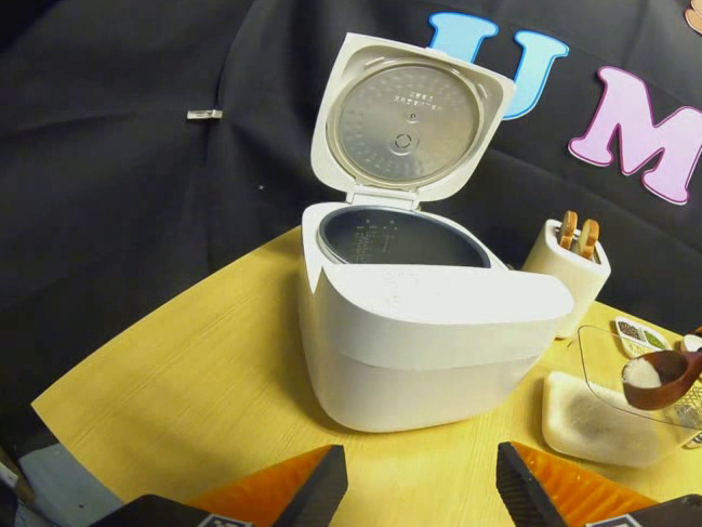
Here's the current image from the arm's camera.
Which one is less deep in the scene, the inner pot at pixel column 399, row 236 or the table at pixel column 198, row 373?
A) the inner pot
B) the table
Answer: B
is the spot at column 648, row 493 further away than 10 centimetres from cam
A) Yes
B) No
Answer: A
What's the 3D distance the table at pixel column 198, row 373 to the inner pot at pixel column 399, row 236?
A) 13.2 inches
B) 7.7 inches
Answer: A
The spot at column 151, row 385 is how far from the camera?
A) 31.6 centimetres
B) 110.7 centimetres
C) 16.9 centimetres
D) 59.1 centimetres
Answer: A
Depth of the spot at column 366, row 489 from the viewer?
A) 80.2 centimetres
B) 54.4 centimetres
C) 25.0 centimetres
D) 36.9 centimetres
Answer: C
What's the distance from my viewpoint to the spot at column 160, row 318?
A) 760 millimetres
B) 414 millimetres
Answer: B
